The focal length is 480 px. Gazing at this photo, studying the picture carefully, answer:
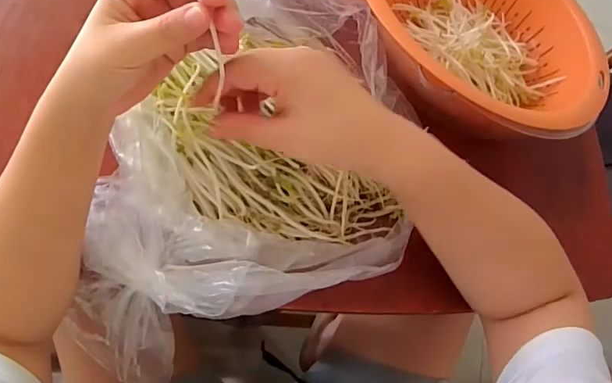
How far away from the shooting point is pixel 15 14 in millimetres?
408

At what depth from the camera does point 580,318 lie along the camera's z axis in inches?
13.02

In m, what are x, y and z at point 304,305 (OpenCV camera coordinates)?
(0.000, 0.090, 0.371)

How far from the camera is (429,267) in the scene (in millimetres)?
364

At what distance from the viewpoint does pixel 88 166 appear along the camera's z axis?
0.973 ft

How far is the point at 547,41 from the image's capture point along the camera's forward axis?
1.513 ft

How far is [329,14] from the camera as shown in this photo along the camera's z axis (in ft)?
1.212

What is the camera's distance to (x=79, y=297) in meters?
0.358

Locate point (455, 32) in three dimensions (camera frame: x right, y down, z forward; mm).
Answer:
(143, -141, 414)

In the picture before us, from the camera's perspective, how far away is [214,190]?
13.58 inches

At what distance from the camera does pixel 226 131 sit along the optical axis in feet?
0.959
